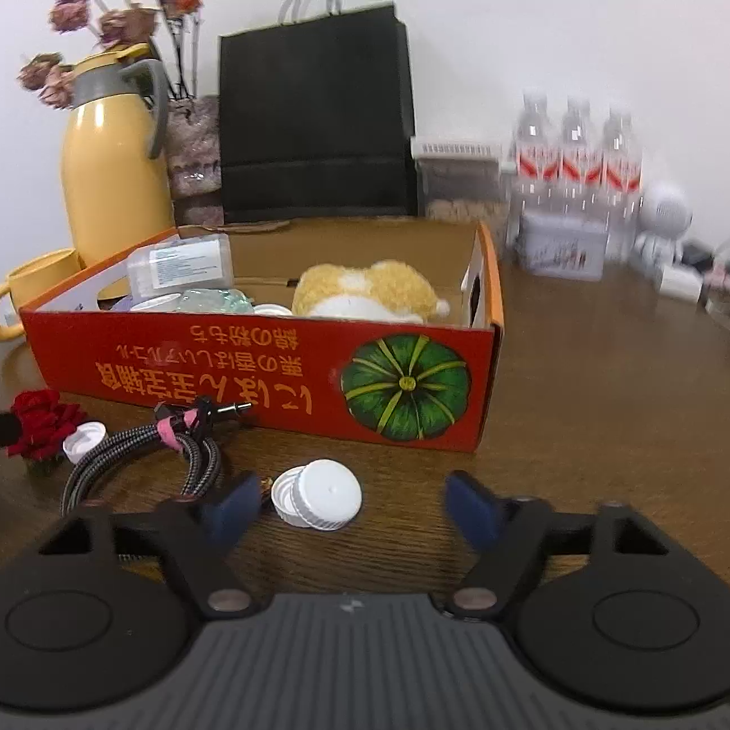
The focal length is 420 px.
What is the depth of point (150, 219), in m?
0.434
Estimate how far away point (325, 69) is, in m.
0.408
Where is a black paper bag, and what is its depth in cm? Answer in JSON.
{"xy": [316, 127], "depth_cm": 45.1}
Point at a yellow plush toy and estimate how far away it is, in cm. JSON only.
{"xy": [388, 292], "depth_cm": 26.9}
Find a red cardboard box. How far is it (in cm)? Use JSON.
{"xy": [363, 381], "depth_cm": 19.3}
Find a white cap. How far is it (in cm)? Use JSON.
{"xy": [325, 495], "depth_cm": 16.7}
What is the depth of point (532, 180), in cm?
46.7
